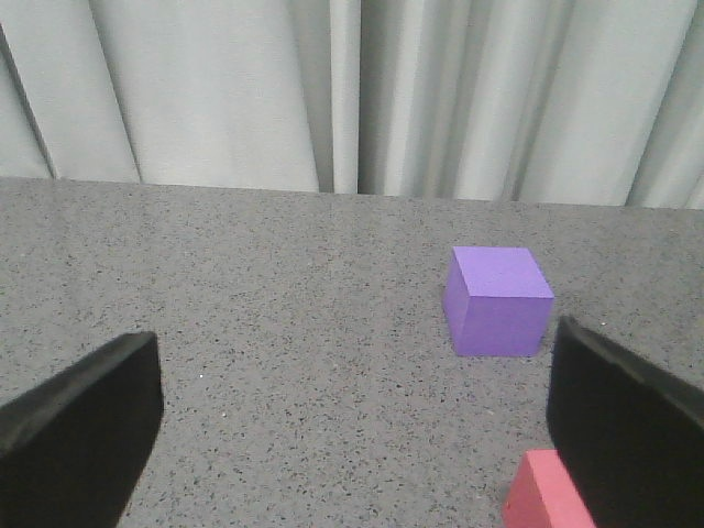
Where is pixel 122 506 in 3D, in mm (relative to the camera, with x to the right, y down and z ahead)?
(-35, 41, 83)

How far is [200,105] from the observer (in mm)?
558

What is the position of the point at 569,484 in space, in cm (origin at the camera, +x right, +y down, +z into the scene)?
(10.5, 11.9, 26.3)

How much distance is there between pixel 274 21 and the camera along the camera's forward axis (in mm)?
511

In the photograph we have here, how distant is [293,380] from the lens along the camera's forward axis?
1.258 ft

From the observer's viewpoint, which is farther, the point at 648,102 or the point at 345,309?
the point at 648,102

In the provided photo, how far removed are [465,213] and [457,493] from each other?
1.070 feet

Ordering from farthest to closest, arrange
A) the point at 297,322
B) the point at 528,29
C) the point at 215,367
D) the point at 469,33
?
the point at 469,33 > the point at 528,29 > the point at 297,322 > the point at 215,367

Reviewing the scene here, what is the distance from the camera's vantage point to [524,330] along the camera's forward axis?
0.397m

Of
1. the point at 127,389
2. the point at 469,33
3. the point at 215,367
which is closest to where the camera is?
the point at 127,389

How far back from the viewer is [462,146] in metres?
0.613

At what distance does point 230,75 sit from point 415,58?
0.606 feet

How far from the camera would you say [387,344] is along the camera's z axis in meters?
0.416

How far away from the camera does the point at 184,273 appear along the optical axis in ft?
1.566

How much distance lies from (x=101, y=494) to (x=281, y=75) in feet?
1.654

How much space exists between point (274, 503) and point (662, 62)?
0.518 m

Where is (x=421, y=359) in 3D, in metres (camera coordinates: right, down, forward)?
(0.052, 0.090, 0.406)

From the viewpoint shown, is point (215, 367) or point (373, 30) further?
point (373, 30)

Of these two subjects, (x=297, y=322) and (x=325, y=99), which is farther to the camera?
(x=325, y=99)

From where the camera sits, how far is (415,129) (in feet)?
1.926

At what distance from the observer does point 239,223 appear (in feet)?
1.790

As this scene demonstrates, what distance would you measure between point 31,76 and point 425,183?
425mm

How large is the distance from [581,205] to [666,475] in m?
0.592
